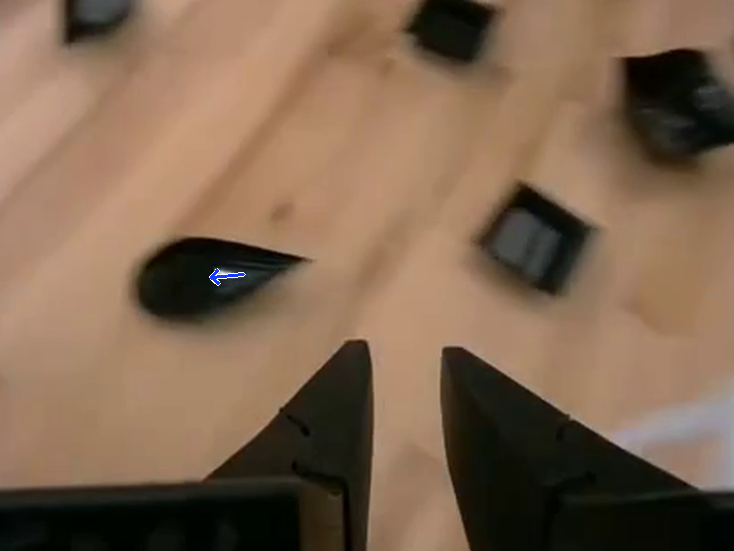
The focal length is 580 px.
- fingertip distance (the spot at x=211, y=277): 22.6 cm
